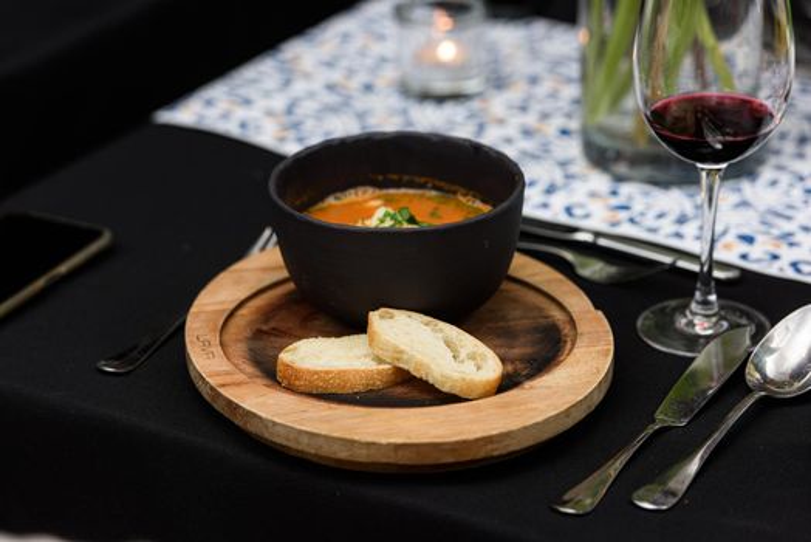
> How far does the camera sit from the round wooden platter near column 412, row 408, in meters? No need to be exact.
1.05 meters
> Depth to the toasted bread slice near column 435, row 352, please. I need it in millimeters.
1065 millimeters
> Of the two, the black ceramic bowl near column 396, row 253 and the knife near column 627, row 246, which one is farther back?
The knife
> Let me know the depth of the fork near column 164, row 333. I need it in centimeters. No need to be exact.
118 centimeters
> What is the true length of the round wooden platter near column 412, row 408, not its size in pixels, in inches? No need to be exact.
9 inches
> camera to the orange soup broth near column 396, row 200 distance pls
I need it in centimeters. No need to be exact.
122 centimeters
